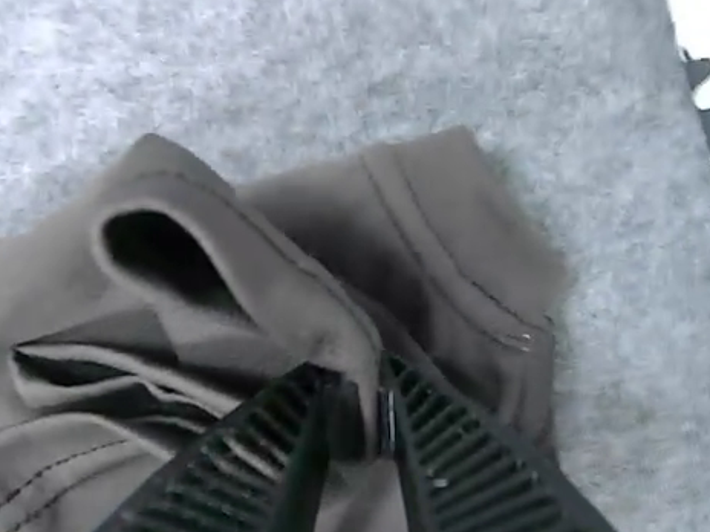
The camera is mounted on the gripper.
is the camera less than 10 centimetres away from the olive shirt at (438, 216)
no
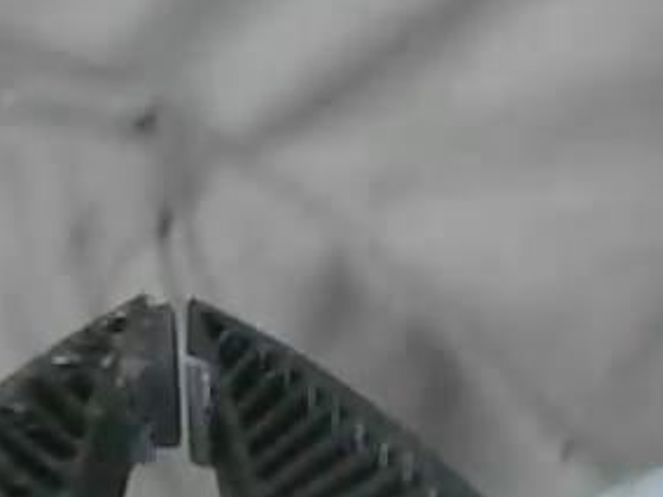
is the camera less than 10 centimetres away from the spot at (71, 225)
no
